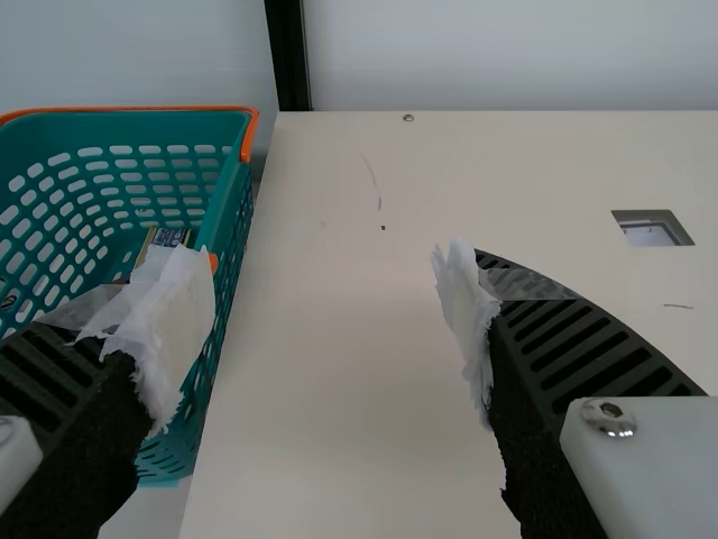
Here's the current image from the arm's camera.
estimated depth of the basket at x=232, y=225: 14.4 inches
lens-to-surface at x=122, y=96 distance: 23.7 inches
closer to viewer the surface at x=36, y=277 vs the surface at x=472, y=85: The surface at x=36, y=277
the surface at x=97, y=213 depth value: 21.6 inches
